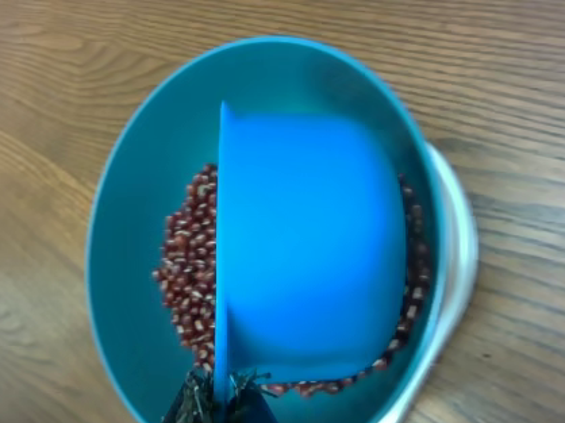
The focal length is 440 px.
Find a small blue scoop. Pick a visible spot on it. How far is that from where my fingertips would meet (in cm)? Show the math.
Where the fingertips would meet: pixel (230, 402), depth ≈ 9.5 cm
Small blue scoop: pixel (311, 229), depth ≈ 10.2 cm
Ahead = object depth − fingertip depth = 10.2 − 9.5 = 0.7 cm
Right of the fingertips ≈ 1.9 cm
Down from the fingertips ≈ -3.8 cm
Straight-line distance = √(ahead² + right² + down²) = √(0.7² + 1.9² + (-3.8)²) = 4.3 cm
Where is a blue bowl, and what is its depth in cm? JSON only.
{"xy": [287, 75], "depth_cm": 18.4}
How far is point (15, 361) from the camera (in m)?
0.44
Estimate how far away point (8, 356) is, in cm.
44.6
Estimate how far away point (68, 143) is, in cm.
42.2
